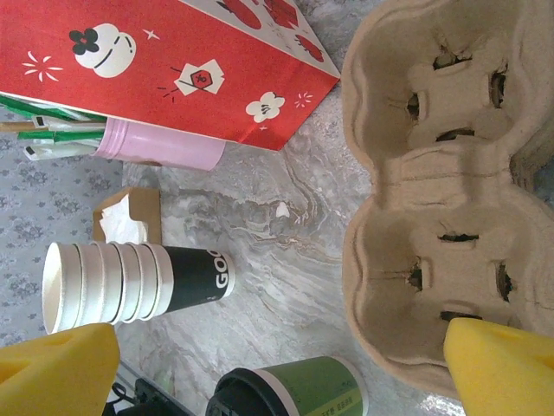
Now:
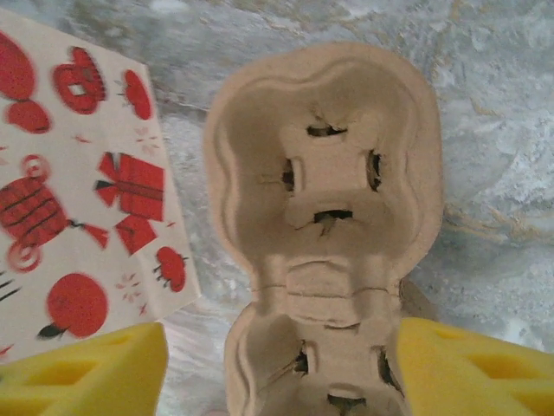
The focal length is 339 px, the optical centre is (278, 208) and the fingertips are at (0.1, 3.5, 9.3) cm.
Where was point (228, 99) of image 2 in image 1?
[364, 34]
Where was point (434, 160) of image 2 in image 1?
[549, 36]
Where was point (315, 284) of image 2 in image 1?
[427, 168]
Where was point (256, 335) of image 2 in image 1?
[373, 231]
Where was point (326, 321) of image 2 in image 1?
[437, 203]
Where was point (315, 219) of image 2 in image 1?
[437, 140]
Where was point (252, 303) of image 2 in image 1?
[370, 196]
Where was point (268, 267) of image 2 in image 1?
[388, 168]
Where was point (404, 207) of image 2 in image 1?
[519, 94]
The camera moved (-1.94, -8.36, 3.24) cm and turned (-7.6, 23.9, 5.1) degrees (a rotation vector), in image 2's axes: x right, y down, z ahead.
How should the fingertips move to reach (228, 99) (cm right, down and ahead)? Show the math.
Match in image 1: (364, 34)
Lens distortion: small
Corrected for the turn = (364, 34) rotated by (7.6, -23.9, -5.1) degrees = (202, -27)
Disparity in y = -27 - 99 = -126 px
Pixels from centre = -27 - 208 = -235 px
Depth = (focal length * move down - pixels from centre * move ahead) / disparity = (339 * (-8.36) - (-235) * 3.24) / (-126) = (-2834.04 - (-761.4)) / (-126) = -2072.64 / (-126) = 16.4 cm
Right of the camera = (x - centre x) * depth / focal length = (228 - 278) * 16.4 / 339 = -2.4 cm
Down from the camera = (y - centre y) * depth / focal length = (99 - 208) * 16.4 / 339 = -5.3 cm
From the fingertips = (right, down, depth) - fingertips = (-2.4, -5.3, 16.4) - (0.1, 3.5, 9.3) = (-2.5, -8.8, 7.1) cm
If I closed now, would that point be between the fingertips? no
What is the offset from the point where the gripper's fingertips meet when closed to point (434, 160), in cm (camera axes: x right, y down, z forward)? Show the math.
Match in image 1: (549, 36)
Lens distortion: small
Corrected for the turn = (549, 36) rotated by (7.6, -23.9, -5.1) degrees = (363, 1)
Disparity in y = 1 - 160 = -159 px
Pixels from centre = 1 - 208 = -207 px
Depth = (focal length * move down - pixels from centre * move ahead) / disparity = (339 * (-8.36) - (-207) * 3.24) / (-159) = (-2834.04 - (-670.68)) / (-159) = -2163.36 / (-159) = 13.6 cm
Right of the camera = (x - centre x) * depth / focal length = (434 - 278) * 13.6 / 339 = 6.3 cm
Down from the camera = (y - centre y) * depth / focal length = (160 - 208) * 13.6 / 339 = -1.9 cm
From the fingertips = (right, down, depth) - fingertips = (6.3, -1.9, 13.6) - (0.1, 3.5, 9.3) = (6.2, -5.4, 4.3) cm
If I closed now, would that point be between the fingertips? no
